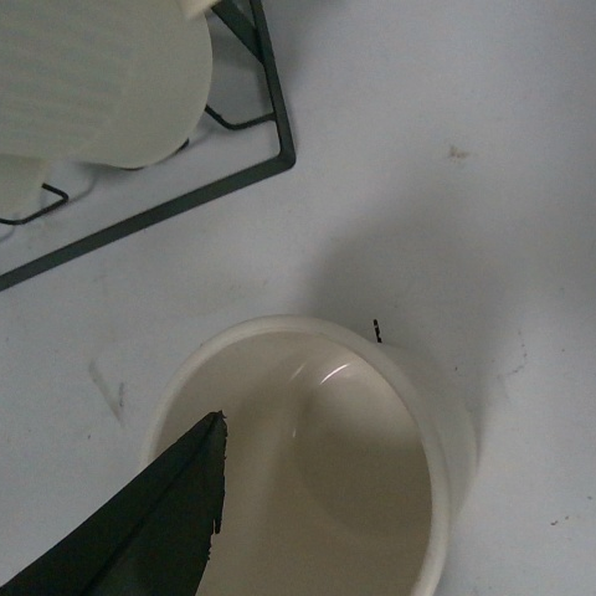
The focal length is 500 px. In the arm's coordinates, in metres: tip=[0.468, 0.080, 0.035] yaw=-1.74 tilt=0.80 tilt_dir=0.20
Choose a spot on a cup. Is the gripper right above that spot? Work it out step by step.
Cup: at (350, 452)
Where the gripper would land: (479, 413)
Gap right in the image ≈ -0.057 m
Gap up in the image ≈ -0.018 m
Image right, in the arm's axes = (cos(yaw), sin(yaw)) = (cos(-1.74), sin(-1.74)) = (-0.168, -0.986)
Image up, in the arm's axes = (-sin(yaw), cos(yaw)) = (0.986, -0.168)
Move = gap right × image right + gap up × image up = -0.057 × (-0.168, -0.986) + (-0.018) × (0.986, -0.168) = (-0.008, 0.059) m
Goal = tip + move = (0.468, 0.080) + (-0.008, 0.059) = (0.460, 0.139) m
Length of the move = √((-0.008)² + 0.059²) = 0.060 m
Lined up (within 0.02 m)? 0.060 ≥ 0.02, so no
